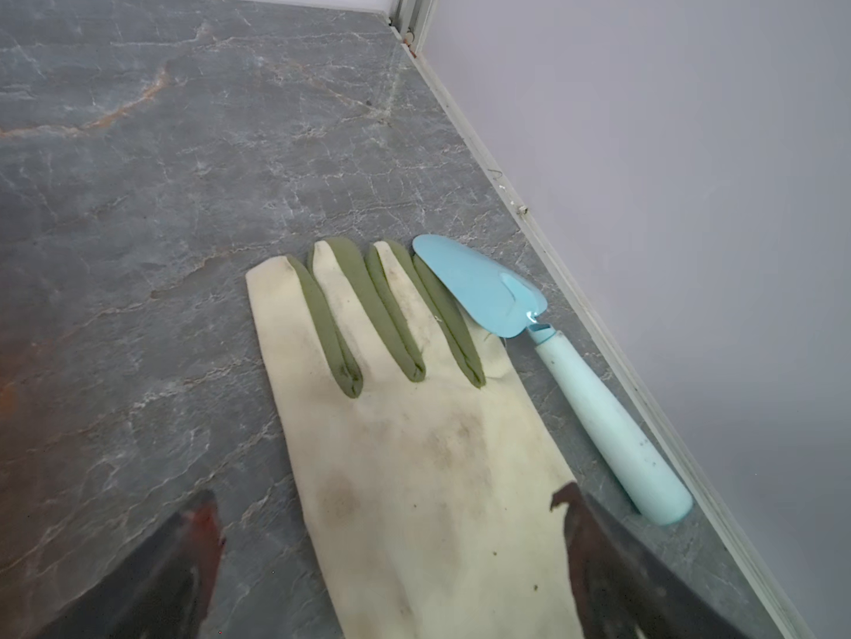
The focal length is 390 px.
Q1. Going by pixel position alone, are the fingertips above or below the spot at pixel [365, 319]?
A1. The fingertips appear below the spot at pixel [365, 319] in the photo.

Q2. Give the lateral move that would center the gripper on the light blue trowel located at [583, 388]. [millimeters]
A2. Probably 106 mm right.

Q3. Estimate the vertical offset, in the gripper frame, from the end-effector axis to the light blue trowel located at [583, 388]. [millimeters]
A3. You'd move 53 mm down.

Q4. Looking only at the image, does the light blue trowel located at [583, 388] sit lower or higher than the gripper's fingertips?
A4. In the image, the light blue trowel located at [583, 388] appears higher than the gripper's fingertips.

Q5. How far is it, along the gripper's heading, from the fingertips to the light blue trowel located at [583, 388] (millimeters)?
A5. 111 mm ahead.

